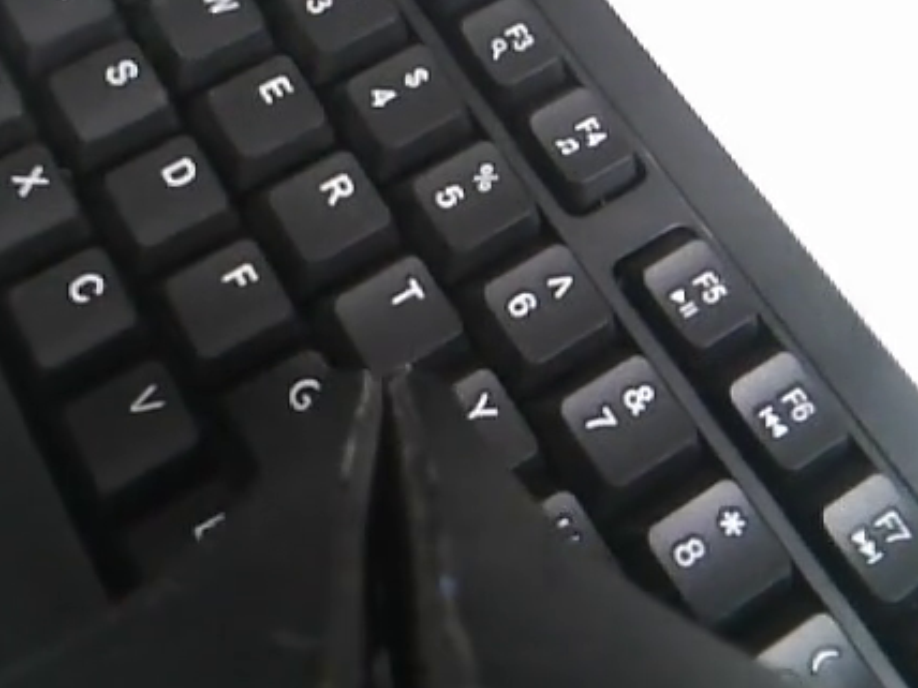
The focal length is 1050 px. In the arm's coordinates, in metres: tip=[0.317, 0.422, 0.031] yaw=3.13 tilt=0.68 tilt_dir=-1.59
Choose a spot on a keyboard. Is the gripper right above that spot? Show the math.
Keyboard: at (112, 97)
Going straight down, the gripper lands at: (376, 509)
Offset right in the image ≈ -0.041 m
Offset up in the image ≈ 0.060 m
Image right, in the arm's axes = (cos(yaw), sin(yaw)) = (cos(3.13), sin(3.13)) = (-1.000, 0.012)
Image up, in the arm's axes = (-sin(yaw), cos(yaw)) = (-0.012, -1.000)
Move = offset right × image right + offset up × image up = -0.041 × (-1.000, 0.012) + 0.060 × (-0.012, -1.000) = (0.040, -0.060) m
New position = tip + move = (0.317, 0.422) + (0.040, -0.060) = (0.357, 0.362) m
Distance to move = √(0.040² + (-0.060)²) = 0.072 m
Lined up (within 0.02 m)? 0.072 ≥ 0.02, so no
